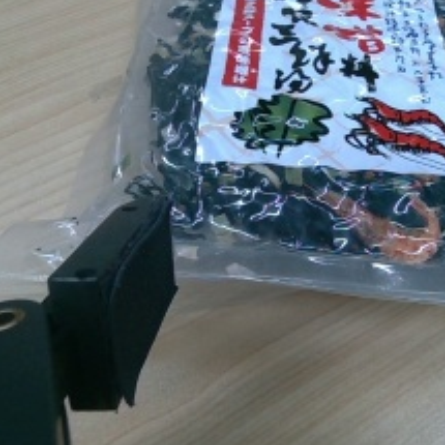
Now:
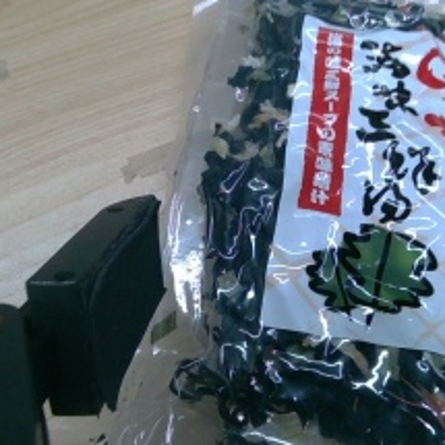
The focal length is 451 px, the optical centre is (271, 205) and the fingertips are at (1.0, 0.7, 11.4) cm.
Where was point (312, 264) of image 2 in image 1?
[234, 119]
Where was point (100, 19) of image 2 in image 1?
out of view
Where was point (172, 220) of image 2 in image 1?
[126, 99]
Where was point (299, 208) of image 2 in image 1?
[222, 85]
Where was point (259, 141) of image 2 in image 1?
[192, 46]
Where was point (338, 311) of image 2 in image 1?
[255, 148]
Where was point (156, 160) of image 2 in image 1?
[116, 85]
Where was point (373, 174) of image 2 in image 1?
[282, 65]
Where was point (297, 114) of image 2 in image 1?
[221, 29]
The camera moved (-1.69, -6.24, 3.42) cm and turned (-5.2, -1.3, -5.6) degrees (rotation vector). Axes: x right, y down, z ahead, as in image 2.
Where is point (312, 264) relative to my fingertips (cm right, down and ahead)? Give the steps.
Same point in image 1: (234, 119)
Lens distortion: small
Without the rotation = (234, 119) rotated by (5.2, 1.3, 5.6) degrees = (254, 73)
Parallax in y = 73 - 264 = -191 px
Pixels from centre = 73 - 205 = -132 px
Depth = (focal length × move down - pixels from centre × move ahead) / parallax = (451 × (-6.24) - (-132) × 3.42) / (-191) = (-2814.24 - (-451.44)) / (-191) = -2362.8 / (-191) = 12.4 cm
Right of the camera = (x - centre x) × depth / focal length = (312 - 271) × 12.4 / 451 = 1.1 cm
Down from the camera = (y - centre y) × depth / focal length = (264 - 205) × 12.4 / 451 = 1.6 cm
From the fingertips = (right, down, depth) - fingertips = (1.1, 1.6, 12.4) - (1.0, 0.7, 11.4) = (0.1, 0.9, 1.0) cm
Is that point where the fingertips would close? maybe
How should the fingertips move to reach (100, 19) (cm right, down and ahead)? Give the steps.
Same point in image 1: out of view, so can't triangulate
Estimated depth ≈ 18.9 cm
Right of the camera = (x - centre x) × depth / focal length = (100 - 271) × 18.9 / 451 = -7.2 cm
Down from the camera = (y - centre y) × depth / focal length = (19 - 205) × 18.9 / 451 = -7.8 cm
From the fingertips = (right, down, depth) - fingertips = (-7.2, -7.8, 18.9) - (1.0, 0.7, 11.4) = (-8.2, -8.5, 7.5) cm
Is that point where the fingertips would close? no
